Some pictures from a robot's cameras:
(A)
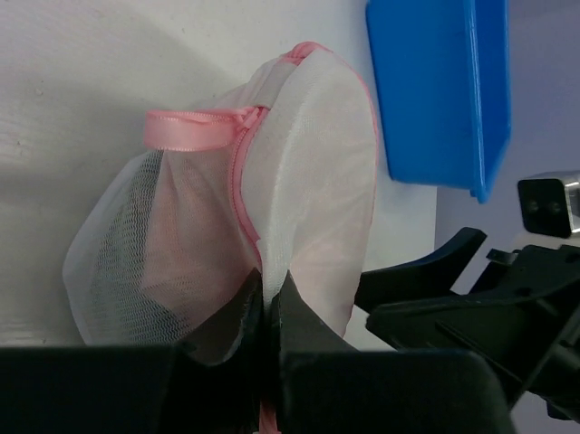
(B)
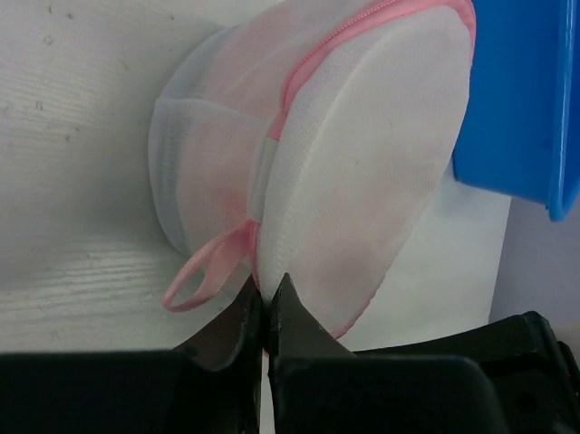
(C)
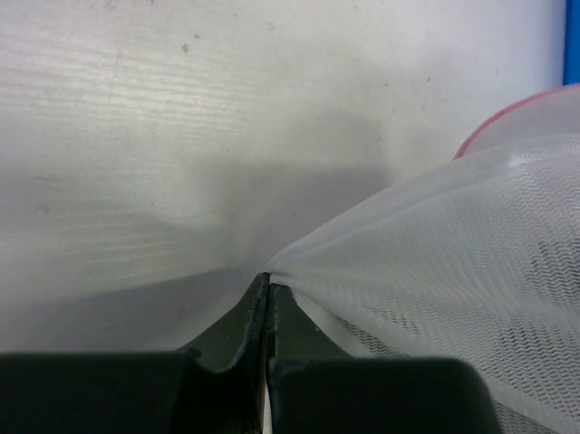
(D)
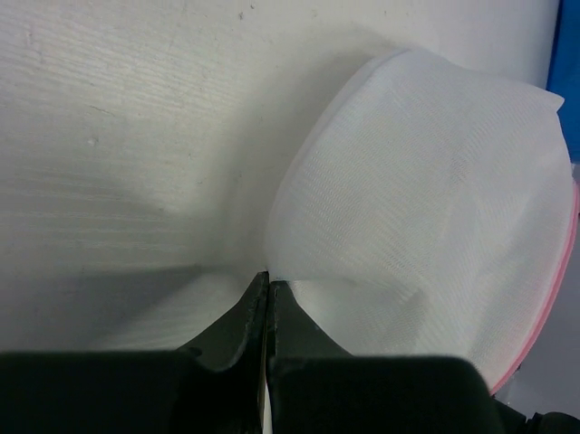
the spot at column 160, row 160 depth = 0.127 m
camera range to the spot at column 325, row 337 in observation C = 0.083 m
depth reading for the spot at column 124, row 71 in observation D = 0.112 m
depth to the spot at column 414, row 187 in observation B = 0.205 m
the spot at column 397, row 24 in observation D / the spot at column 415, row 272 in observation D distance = 0.144 m
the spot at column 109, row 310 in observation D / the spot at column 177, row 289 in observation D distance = 0.027 m
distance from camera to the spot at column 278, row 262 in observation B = 0.121 m
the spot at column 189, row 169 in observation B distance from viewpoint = 0.170 m
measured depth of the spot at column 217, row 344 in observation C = 0.078 m
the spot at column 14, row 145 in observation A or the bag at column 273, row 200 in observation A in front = the bag at column 273, row 200 in observation A
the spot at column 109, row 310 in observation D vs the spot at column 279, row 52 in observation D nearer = the spot at column 109, row 310 in observation D
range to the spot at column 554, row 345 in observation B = 0.152 m
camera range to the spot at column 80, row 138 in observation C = 0.111 m
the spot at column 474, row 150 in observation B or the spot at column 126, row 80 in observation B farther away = the spot at column 474, row 150 in observation B
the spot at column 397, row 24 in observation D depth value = 0.199 m
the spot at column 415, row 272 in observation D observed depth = 0.146 m
